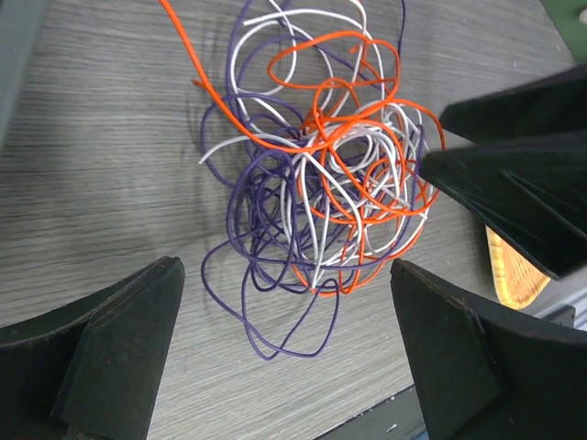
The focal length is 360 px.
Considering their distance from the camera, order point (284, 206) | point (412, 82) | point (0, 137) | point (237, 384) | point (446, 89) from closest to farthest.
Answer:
point (0, 137), point (284, 206), point (237, 384), point (412, 82), point (446, 89)

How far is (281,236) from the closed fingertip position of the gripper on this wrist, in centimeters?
6.3

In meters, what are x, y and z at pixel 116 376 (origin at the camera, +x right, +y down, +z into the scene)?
(-0.046, 0.040, 0.093)

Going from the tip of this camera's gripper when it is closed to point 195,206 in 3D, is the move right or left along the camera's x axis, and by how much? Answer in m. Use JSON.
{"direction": "left", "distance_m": 0.048}

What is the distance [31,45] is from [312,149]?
10.6 centimetres

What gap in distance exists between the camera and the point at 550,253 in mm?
160

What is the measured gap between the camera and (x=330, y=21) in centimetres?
21.8

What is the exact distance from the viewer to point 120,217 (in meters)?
0.17

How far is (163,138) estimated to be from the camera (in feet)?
0.57

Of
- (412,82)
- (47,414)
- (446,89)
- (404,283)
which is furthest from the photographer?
(446,89)

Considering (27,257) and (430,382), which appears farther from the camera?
(27,257)

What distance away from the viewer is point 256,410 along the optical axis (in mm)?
227

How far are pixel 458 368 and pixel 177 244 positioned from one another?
0.462 feet

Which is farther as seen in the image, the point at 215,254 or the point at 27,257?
the point at 215,254

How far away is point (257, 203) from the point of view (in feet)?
0.62

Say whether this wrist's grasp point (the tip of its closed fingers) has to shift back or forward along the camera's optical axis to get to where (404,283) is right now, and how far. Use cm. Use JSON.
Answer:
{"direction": "back", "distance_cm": 1.9}

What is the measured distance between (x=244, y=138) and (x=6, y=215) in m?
0.11

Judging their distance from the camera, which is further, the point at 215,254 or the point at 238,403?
the point at 238,403

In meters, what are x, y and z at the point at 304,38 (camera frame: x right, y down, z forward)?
(0.006, -0.106, 0.207)

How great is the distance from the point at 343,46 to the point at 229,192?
0.12 metres

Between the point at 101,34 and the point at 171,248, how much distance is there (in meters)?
0.10

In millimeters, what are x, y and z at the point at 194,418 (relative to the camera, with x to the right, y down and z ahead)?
(-57, 112, 204)

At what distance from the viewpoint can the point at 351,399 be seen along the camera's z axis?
0.28 meters

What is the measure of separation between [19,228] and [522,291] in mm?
430

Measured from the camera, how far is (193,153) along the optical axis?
0.600ft

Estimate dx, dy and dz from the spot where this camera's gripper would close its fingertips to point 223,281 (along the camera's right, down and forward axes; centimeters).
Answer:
(-3.7, 1.5, 5.3)

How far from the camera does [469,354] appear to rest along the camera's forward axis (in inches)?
3.34
